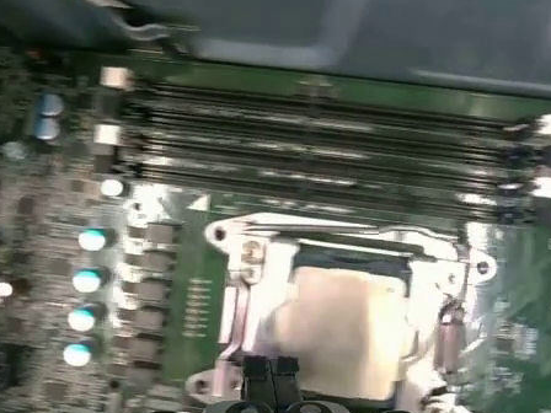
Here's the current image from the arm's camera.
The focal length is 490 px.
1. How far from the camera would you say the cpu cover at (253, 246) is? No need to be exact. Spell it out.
Seventeen centimetres
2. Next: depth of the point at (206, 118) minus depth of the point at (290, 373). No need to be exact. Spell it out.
Three centimetres
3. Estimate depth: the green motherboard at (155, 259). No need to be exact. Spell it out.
Seventeen centimetres
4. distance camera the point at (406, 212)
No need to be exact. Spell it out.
Eighteen centimetres
